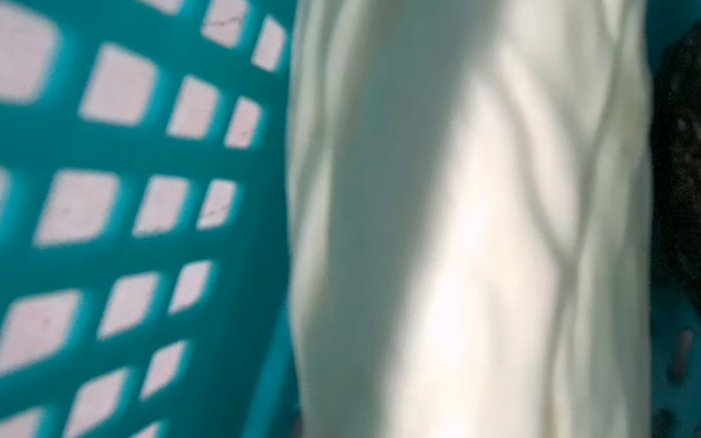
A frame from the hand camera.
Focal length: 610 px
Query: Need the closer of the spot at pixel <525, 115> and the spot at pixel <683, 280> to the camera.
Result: The spot at pixel <525, 115>.
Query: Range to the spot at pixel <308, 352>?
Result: 6.6 centimetres.
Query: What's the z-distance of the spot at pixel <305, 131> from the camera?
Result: 6.6 centimetres.
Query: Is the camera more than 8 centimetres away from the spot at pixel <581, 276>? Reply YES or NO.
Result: NO.
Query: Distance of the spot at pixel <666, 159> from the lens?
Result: 7.6 centimetres.
